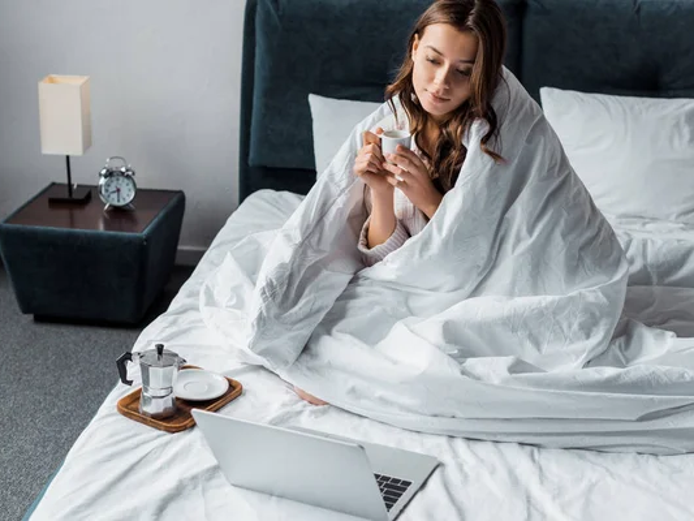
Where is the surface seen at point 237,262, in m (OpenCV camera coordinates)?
(-0.26, 0.00, 2.35)

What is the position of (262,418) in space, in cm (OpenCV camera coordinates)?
(-16, 30, 188)

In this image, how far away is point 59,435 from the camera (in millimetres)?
2610

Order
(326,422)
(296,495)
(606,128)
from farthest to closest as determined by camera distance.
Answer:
(606,128) > (326,422) > (296,495)

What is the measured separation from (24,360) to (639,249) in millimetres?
1814

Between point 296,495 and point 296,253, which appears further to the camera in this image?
point 296,253

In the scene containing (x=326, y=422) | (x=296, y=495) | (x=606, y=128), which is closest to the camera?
(x=296, y=495)

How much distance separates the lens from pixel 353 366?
75.8 inches

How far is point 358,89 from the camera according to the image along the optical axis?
3.23 meters

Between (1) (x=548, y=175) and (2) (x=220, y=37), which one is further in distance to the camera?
(2) (x=220, y=37)

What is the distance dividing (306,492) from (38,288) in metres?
1.81

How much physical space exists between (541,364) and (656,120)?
1.33 meters

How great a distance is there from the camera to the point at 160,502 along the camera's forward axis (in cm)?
159

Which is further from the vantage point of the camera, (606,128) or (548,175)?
(606,128)

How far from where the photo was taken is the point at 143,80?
3.54 meters

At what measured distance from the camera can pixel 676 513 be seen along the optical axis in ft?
5.26

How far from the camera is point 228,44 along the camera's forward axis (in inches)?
137

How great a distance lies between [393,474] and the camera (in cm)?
168

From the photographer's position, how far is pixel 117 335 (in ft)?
10.4

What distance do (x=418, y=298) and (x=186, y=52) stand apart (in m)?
1.75

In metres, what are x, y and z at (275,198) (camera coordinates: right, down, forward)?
(-0.23, -0.20, 3.21)

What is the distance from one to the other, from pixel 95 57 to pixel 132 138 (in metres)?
0.31

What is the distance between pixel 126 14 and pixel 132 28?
47mm
